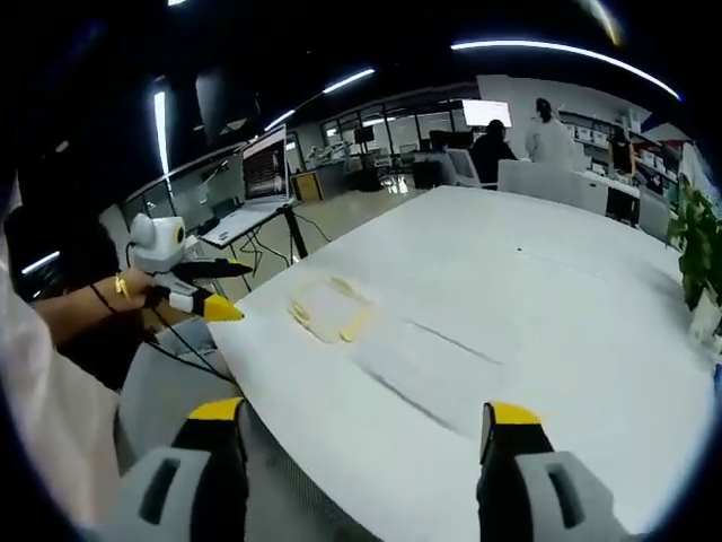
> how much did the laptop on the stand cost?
i can't tell the laptop's price from a photo.
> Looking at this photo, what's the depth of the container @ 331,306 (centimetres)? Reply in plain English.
Approximately 43.6 centimetres.
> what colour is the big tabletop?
white
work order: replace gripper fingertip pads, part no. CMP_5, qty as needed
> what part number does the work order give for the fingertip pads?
part no. CMP_5
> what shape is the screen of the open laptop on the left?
rectangular
